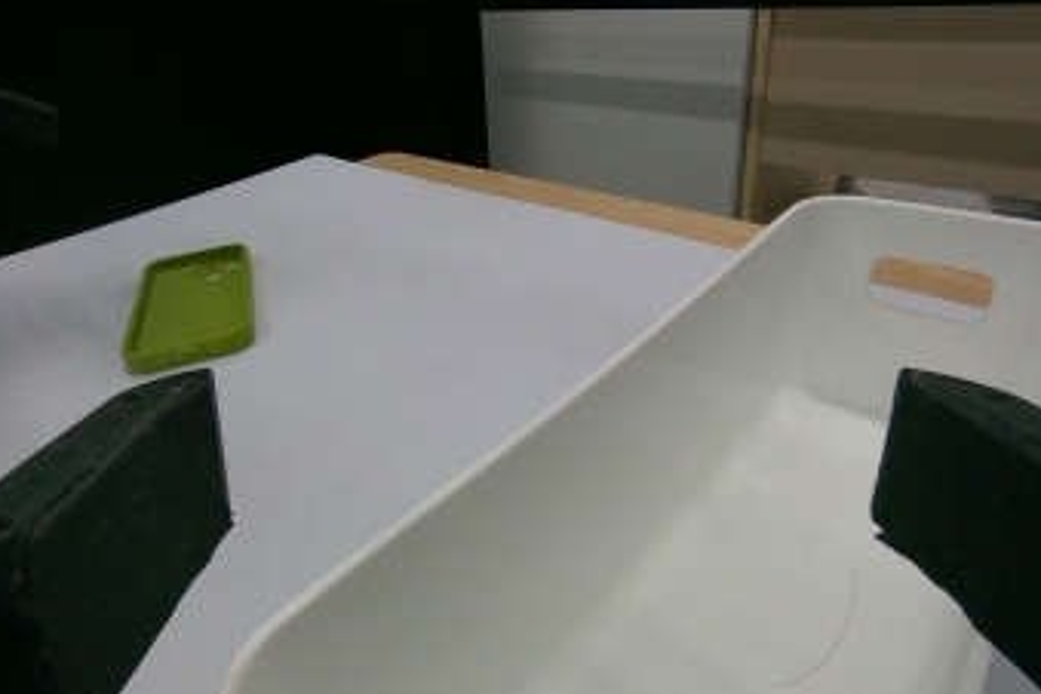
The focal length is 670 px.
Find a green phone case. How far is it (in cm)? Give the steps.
Pixel: (191, 311)
Opposite edges: (130, 323), (249, 293)
Apparent size = √((249 − 130)² + (323 − 293)²) = 123 px
Physical size ≈ 7.7 cm
Distance from the camera = focal length × physical size ÷ apparent size = 670 × 7.7 ÷ 123 = 41.9 cm
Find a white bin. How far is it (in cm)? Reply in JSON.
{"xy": [643, 569], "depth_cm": 23.0}
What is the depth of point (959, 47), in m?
1.126
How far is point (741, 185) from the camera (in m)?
1.457
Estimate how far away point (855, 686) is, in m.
0.191
